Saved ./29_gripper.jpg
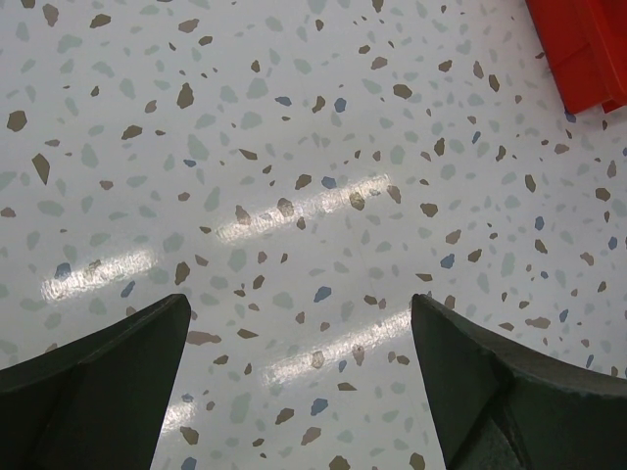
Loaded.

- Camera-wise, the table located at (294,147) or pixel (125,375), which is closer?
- pixel (125,375)
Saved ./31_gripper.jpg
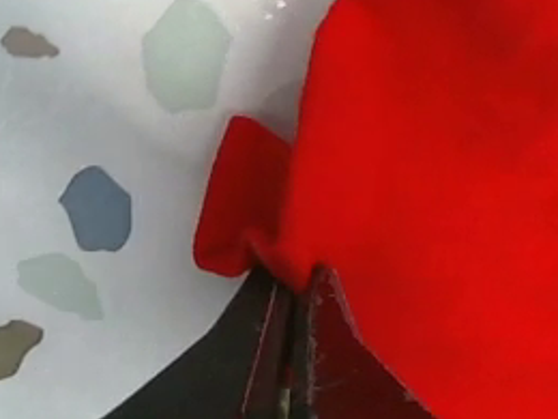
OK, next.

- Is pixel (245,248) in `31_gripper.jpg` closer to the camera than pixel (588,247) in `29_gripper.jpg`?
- yes
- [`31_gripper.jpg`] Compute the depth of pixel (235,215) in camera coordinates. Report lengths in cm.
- 15.1 centimeters
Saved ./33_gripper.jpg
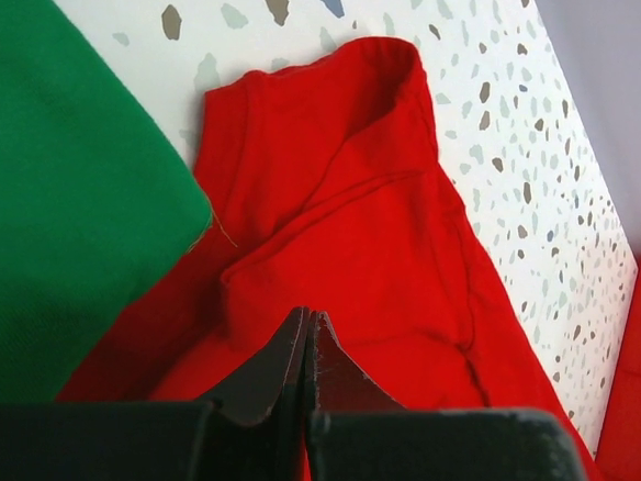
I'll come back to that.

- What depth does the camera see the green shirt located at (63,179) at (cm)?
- 10.8 centimeters
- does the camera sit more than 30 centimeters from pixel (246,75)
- no
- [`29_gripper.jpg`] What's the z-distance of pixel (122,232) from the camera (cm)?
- 33.0 centimeters
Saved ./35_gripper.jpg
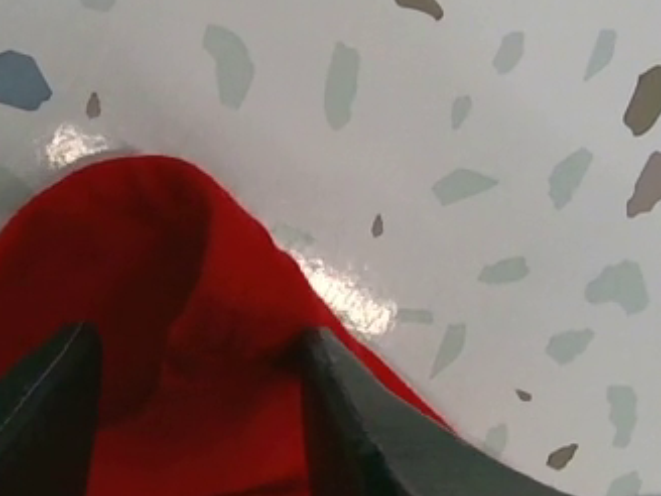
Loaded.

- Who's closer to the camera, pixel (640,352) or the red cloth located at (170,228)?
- the red cloth located at (170,228)
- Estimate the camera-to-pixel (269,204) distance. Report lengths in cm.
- 17.8 centimeters
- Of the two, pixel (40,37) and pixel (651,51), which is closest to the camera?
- pixel (40,37)
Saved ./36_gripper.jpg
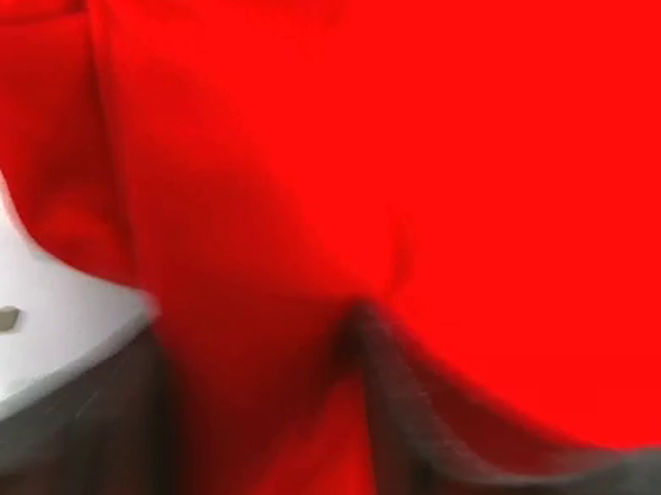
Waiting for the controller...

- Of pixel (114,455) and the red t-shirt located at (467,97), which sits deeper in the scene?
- the red t-shirt located at (467,97)
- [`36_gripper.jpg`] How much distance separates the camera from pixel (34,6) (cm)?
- 11.3 centimeters
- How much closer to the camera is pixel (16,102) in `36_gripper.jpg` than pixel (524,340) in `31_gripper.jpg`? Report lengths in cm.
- 4.6 centimeters
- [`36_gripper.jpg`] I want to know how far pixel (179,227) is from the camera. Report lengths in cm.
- 11.6 centimeters
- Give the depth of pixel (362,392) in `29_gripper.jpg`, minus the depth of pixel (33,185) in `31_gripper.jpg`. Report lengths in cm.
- 21.2 centimeters
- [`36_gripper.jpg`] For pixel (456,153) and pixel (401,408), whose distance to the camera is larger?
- pixel (456,153)
